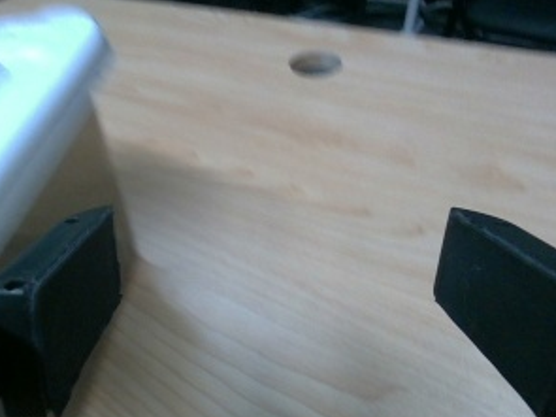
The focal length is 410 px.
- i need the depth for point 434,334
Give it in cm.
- 20.6 cm
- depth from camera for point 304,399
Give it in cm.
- 18.5 cm
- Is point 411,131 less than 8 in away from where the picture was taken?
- no
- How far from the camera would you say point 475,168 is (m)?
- 0.287 m
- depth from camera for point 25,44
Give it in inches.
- 6.1 in
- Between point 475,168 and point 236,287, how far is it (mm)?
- 180 mm
